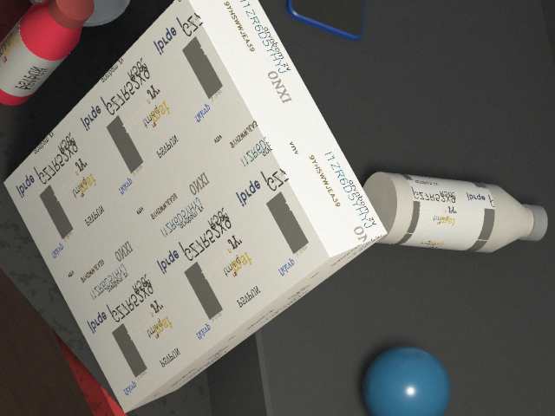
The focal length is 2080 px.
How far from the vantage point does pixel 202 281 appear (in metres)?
1.369

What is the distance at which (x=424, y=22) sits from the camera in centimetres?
179.5

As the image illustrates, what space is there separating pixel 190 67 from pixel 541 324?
523mm

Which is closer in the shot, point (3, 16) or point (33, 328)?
point (3, 16)

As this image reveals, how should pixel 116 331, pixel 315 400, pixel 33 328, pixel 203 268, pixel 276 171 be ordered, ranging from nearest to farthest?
1. pixel 276 171
2. pixel 203 268
3. pixel 116 331
4. pixel 315 400
5. pixel 33 328

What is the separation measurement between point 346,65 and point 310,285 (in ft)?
1.380

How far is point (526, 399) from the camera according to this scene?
1.677m

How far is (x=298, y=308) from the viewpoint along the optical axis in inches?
62.97

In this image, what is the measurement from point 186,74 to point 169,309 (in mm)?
179

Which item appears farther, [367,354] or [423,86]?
[423,86]

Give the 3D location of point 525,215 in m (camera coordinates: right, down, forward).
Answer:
(0.202, 0.006, 1.697)

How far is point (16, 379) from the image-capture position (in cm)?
234.3

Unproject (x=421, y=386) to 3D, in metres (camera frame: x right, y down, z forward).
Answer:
(0.107, 0.132, 1.545)

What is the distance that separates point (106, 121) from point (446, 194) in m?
0.356

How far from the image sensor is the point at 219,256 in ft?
4.420

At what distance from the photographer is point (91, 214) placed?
1.443m

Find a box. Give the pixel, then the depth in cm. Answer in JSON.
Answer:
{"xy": [191, 198], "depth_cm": 135.2}

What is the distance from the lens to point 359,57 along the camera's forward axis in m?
1.739
